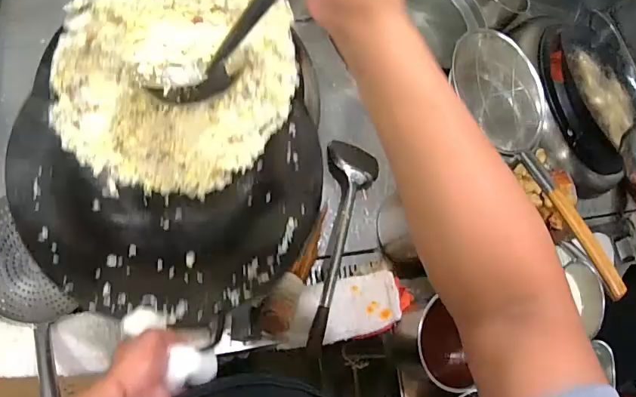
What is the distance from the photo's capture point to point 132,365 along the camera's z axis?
44.0cm

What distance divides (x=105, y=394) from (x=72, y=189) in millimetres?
338

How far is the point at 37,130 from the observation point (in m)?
0.573

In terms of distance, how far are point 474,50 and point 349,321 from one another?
578mm

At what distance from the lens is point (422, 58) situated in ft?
0.976

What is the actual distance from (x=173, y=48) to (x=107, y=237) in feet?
0.958

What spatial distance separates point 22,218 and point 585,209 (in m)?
1.377

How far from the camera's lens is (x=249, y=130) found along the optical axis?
0.703 m

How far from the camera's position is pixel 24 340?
60.7cm

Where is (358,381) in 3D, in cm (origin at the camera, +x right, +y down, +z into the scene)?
(11.4, 47.0, 113.9)

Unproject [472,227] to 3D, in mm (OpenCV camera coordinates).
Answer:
(109, 19, 315)

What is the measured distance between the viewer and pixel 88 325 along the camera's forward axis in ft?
2.125

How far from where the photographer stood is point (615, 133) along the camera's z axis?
1.078 meters

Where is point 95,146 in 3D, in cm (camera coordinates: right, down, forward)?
(-32.8, -8.2, 63.5)

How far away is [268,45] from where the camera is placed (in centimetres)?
62.6

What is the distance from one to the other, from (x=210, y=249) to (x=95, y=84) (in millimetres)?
300

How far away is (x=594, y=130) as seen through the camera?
1.133 m
